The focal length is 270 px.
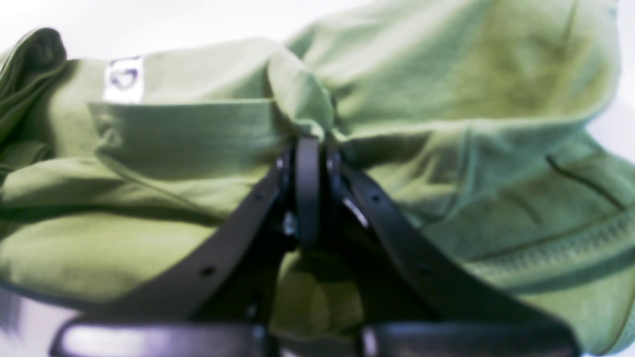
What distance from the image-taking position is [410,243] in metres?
0.064

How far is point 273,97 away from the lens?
124mm

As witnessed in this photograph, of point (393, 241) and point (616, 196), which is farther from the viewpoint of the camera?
point (616, 196)

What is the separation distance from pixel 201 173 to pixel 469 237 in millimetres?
114

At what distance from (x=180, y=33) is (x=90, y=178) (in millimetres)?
103

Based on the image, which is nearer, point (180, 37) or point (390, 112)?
point (390, 112)

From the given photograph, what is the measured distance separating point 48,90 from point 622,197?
268 mm

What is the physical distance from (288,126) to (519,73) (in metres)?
0.096

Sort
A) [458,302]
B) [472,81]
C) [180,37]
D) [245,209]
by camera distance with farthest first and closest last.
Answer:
[180,37] > [472,81] > [245,209] > [458,302]

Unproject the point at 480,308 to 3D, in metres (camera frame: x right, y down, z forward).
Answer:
(0.029, 0.023, 0.047)

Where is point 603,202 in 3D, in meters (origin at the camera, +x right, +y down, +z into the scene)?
(0.105, 0.009, 0.099)

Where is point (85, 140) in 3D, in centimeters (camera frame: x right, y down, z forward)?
(-11.8, -2.0, 13.7)

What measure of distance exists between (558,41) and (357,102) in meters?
0.079

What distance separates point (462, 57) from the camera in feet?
0.371

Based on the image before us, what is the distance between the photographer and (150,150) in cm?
12.0

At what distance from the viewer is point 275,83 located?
11.6 centimetres

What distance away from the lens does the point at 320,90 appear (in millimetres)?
112

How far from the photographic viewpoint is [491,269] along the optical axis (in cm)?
9.7

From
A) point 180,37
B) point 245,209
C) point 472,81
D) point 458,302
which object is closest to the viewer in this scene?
point 458,302

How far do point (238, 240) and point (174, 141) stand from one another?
0.248 feet

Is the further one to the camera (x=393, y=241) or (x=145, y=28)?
(x=145, y=28)

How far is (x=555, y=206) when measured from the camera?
0.101 meters

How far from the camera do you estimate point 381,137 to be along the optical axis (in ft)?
0.346
